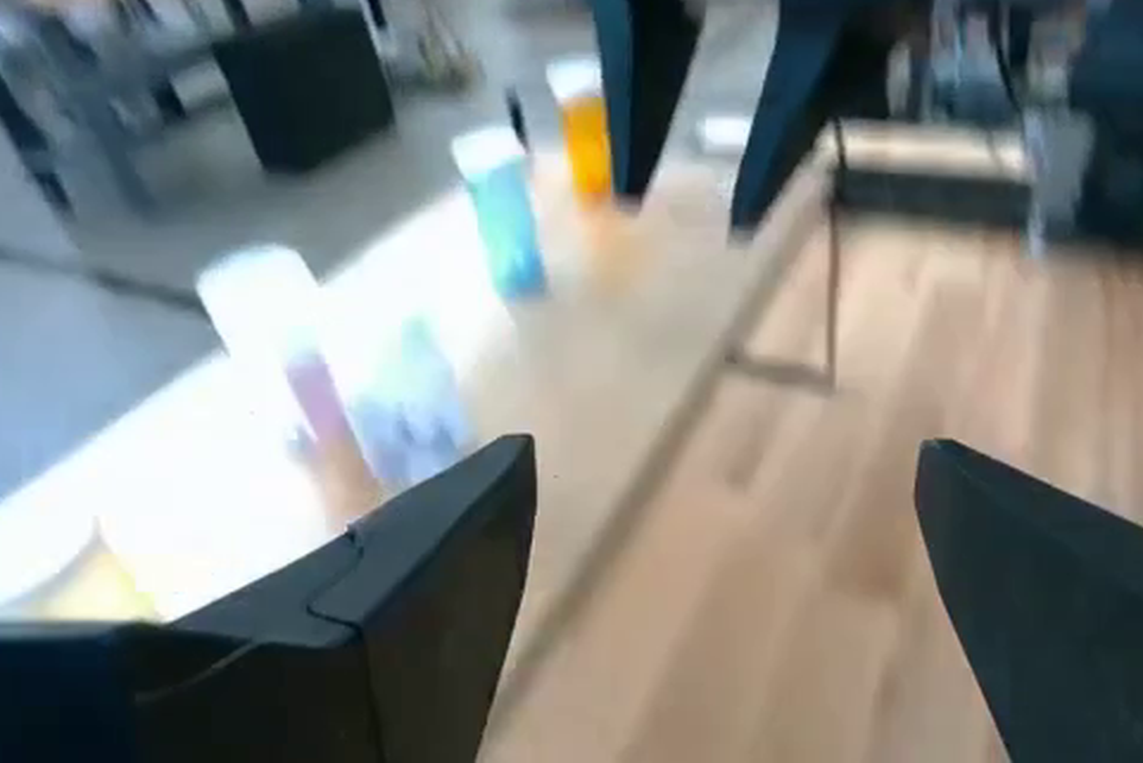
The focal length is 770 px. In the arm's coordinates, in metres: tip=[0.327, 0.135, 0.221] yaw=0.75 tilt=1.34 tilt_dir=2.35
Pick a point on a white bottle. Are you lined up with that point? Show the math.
White bottle: pixel (264, 298)
Going straight down, the gripper lands: below the image
Offset right in the image: about -0.139 m
Offset up in the image: about 0.121 m
Image right, in the arm's axes = (cos(yaw), sin(yaw)) = (cos(0.75), sin(0.75)) = (0.732, 0.682)
Image up, in the arm's axes = (-sin(yaw), cos(yaw)) = (-0.682, 0.732)
Move = offset right * image right + offset up * image up = -0.139 * (0.732, 0.682) + 0.121 * (-0.682, 0.732) = (-0.184, -0.006) m
Goal = tip + move = (0.327, 0.135) + (-0.184, -0.006) = (0.143, 0.129) m
Length of the move = sqrt((-0.184)^2 + (-0.006)^2) = 0.184 m
Lined up (within 0.02 m)? 0.184 >= 0.02, so no
